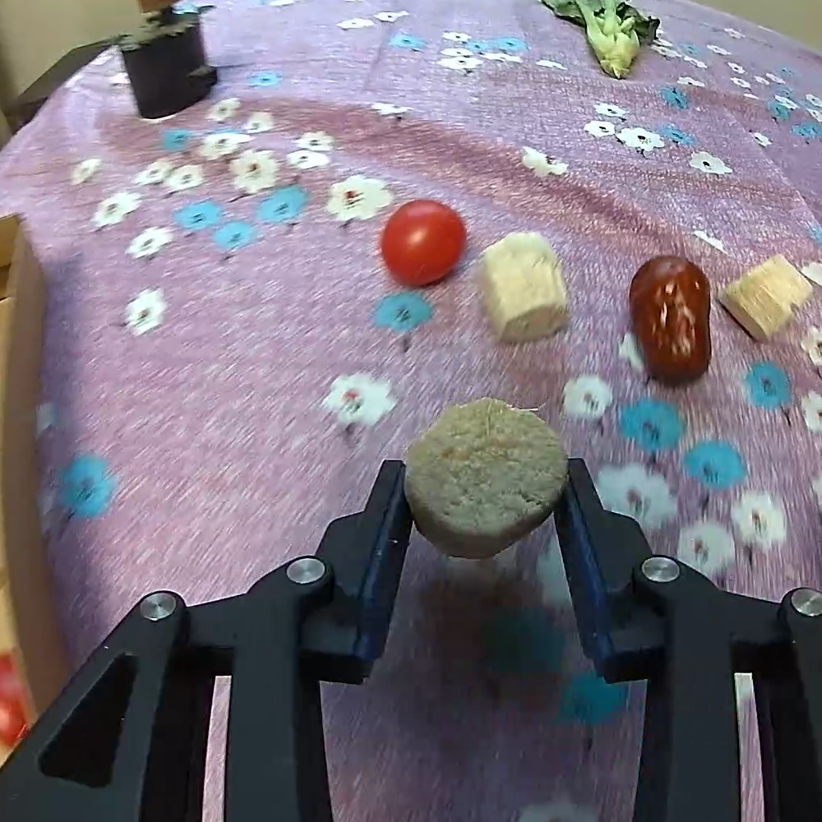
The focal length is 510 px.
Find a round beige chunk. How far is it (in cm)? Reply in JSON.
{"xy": [482, 477], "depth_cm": 10.0}
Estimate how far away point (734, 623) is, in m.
0.064
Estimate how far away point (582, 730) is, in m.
0.105
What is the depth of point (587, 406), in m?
0.163
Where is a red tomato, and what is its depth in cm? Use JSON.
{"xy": [422, 242], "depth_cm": 17.2}
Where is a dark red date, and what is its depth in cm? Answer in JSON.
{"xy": [669, 316], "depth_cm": 16.2}
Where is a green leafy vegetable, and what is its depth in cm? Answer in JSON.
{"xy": [610, 27], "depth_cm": 32.4}
